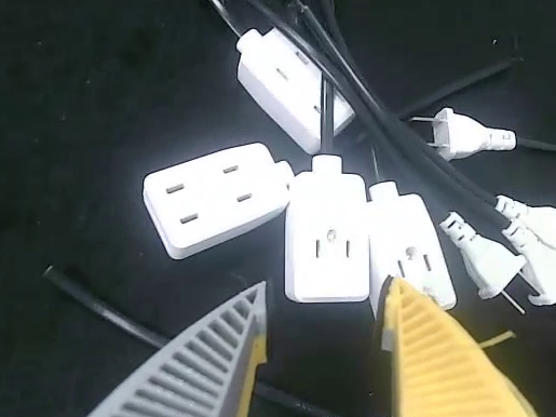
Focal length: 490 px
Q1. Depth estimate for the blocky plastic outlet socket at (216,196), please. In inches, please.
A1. about 6.9in

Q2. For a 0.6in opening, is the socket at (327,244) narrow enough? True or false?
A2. false

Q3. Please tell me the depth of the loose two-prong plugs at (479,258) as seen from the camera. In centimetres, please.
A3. about 21.0cm

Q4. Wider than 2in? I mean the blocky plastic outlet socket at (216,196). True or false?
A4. false

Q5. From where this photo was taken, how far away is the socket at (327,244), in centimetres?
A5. about 18.1cm

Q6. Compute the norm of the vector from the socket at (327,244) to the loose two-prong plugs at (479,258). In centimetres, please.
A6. about 7.1cm

